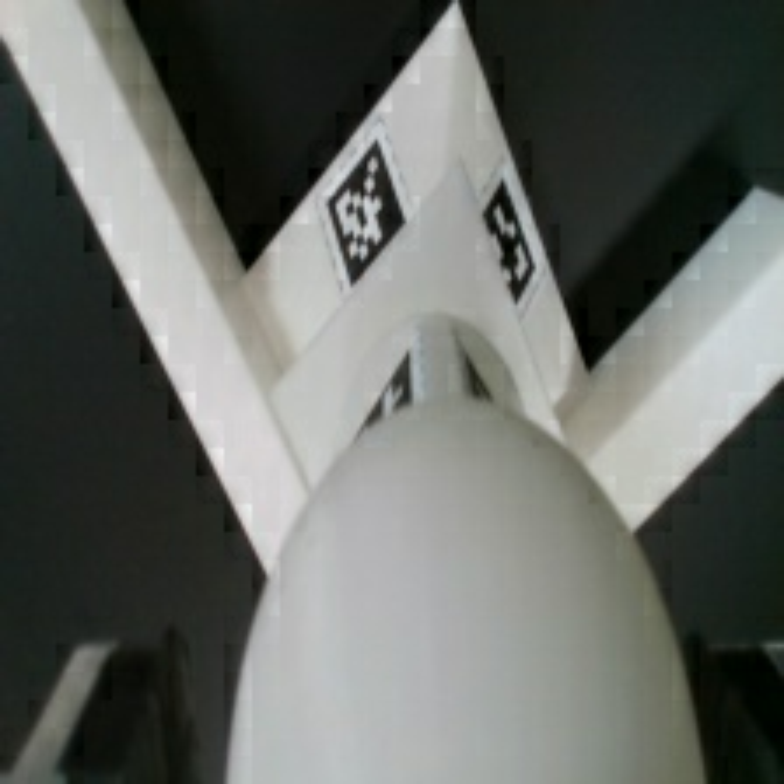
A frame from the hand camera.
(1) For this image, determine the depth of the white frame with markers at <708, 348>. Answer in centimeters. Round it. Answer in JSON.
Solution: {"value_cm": 16}
